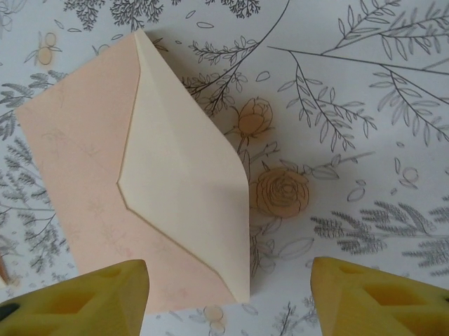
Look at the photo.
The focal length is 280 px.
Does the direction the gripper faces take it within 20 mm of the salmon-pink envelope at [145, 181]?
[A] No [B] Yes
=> A
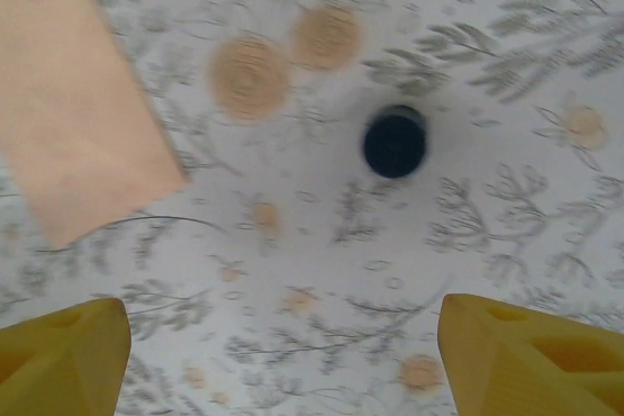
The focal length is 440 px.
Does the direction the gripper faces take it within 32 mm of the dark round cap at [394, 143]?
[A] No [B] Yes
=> A
